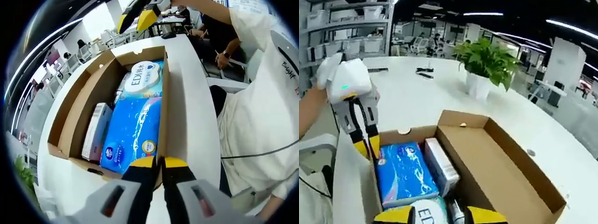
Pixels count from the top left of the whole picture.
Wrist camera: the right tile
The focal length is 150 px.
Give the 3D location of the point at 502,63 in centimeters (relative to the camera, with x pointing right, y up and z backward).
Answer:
(26.4, 24.6, -70.2)

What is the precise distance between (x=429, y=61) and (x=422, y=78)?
0.64 metres

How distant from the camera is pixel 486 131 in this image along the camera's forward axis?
1.354ft

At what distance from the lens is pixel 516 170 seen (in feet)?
0.99

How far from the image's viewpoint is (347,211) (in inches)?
7.71

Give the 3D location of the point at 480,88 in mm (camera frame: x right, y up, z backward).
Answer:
(168, 129, -801)

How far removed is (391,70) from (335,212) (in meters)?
0.99

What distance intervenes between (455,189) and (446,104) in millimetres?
444

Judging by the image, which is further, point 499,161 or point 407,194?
point 499,161

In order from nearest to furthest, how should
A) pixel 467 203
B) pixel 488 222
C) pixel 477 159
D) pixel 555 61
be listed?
pixel 488 222 < pixel 467 203 < pixel 477 159 < pixel 555 61

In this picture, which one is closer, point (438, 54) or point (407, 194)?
point (407, 194)

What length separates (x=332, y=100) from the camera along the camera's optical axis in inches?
7.12

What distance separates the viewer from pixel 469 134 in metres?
0.36

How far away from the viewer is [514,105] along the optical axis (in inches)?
35.29

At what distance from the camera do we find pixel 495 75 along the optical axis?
0.73m

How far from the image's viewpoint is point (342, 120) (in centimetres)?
22.7

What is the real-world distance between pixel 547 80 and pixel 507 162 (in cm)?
576.8
